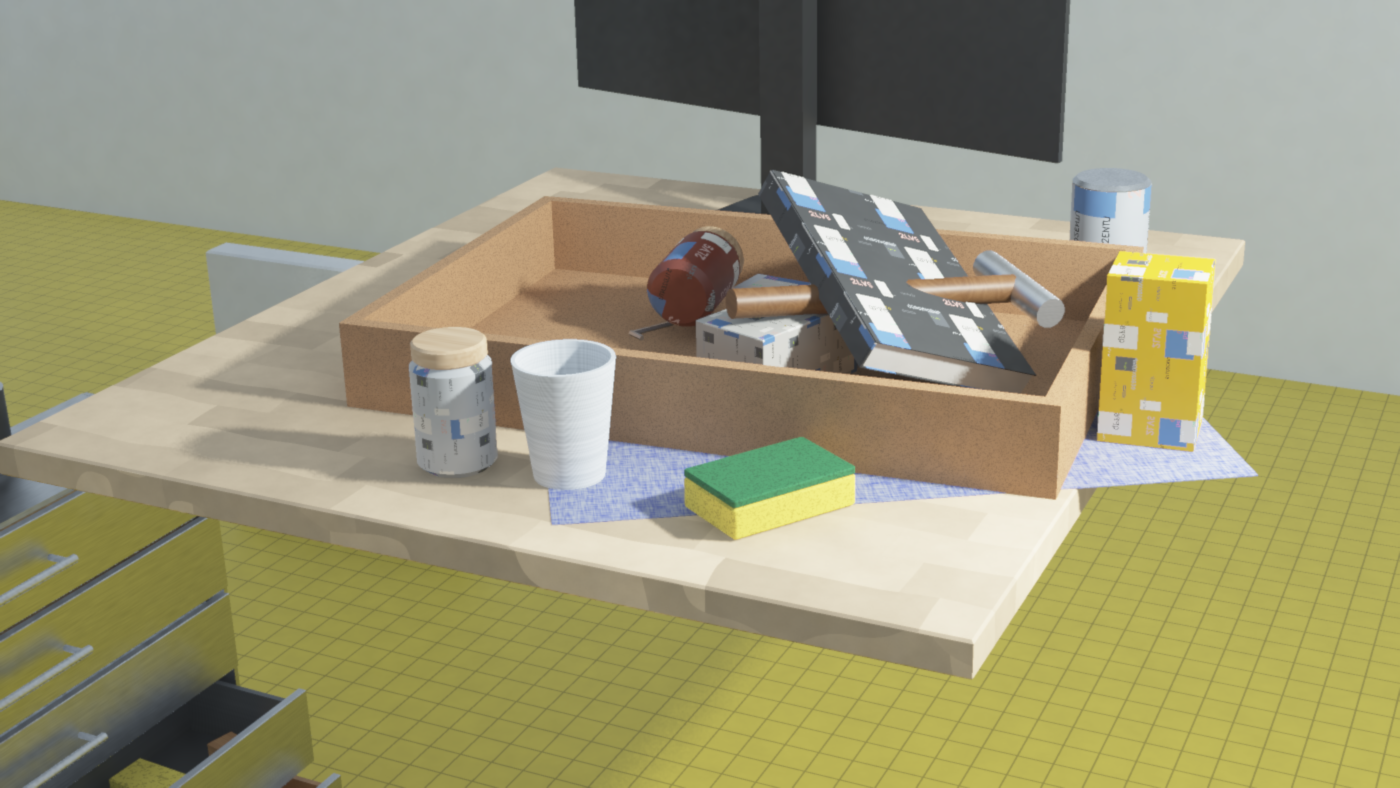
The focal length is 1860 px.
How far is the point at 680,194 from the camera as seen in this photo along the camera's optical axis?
216.2 cm

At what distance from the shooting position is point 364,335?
5.065 ft

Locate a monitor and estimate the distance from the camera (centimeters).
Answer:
(842,69), 190.4 centimeters

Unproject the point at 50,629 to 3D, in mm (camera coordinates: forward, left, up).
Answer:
(2227, 776, -281)

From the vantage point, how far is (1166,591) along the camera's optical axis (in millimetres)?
3229

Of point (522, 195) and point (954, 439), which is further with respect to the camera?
point (522, 195)

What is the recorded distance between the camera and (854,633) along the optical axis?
4.004 ft

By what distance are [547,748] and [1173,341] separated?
161.8 centimetres

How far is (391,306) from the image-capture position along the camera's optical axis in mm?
1600

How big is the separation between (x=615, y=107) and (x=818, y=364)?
3.198m

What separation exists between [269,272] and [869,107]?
170.6cm

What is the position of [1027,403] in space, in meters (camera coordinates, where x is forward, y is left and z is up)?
(1.355, -0.238, -0.007)

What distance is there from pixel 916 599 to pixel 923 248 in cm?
48.3

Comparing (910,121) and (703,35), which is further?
(703,35)

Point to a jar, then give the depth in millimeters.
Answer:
(453, 402), 1406 millimeters

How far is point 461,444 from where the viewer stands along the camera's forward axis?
55.87 inches

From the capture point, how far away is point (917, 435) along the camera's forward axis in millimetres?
1396

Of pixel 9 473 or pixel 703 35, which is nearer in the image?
pixel 9 473

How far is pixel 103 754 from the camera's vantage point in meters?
2.342
